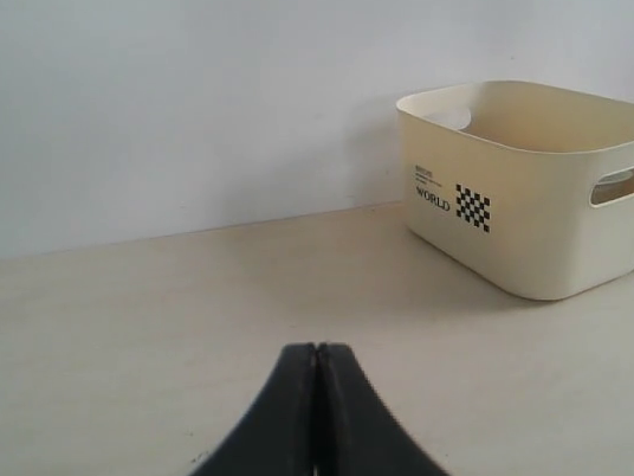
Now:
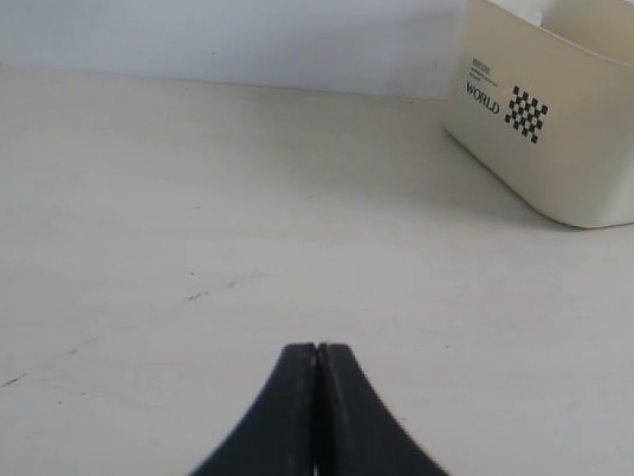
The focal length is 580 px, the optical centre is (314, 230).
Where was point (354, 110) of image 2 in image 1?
[322, 230]
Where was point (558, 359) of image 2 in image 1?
[556, 442]
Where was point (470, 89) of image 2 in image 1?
[420, 191]
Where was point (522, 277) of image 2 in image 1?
[506, 363]
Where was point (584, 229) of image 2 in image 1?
[556, 300]
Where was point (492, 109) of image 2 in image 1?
[443, 207]
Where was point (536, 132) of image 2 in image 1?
[486, 221]
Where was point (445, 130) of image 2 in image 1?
[409, 230]
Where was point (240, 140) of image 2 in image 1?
[220, 284]
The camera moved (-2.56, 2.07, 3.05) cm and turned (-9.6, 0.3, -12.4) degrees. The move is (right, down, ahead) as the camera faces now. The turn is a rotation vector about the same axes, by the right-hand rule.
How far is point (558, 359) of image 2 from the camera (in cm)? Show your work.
Same point in image 1: (556, 442)
Lens distortion: small
Without the rotation = (556, 442) rotated by (9.6, -0.3, 12.4) degrees = (502, 381)
Disparity in x = 502 − 558 = -56 px
Pixels from centre = 502 − 314 = 188 px
Depth = (focal length × move right − pixels from centre × move ahead) ÷ disparity = (580 × (-2.56) − 188 × 3.05) ÷ (-56) = (-1484.8 − 573.4) ÷ (-56) = -2058.2 ÷ (-56) = 36.8 cm
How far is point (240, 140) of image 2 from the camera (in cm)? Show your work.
Same point in image 1: (220, 284)
Lens distortion: small
Without the rotation = (220, 284) rotated by (9.6, -0.3, 12.4) degrees = (218, 165)
Disparity in y = 165 − 140 = 25 px
Pixels from centre = 165 − 230 = -65 px
Depth = (focal length × move down − pixels from centre × move ahead) ÷ disparity = (580 × 2.07 − (-65) × 3.05) ÷ 25 = (1200.6 − (-198.25)) ÷ 25 = 1398.85 ÷ 25 = 56.0 cm
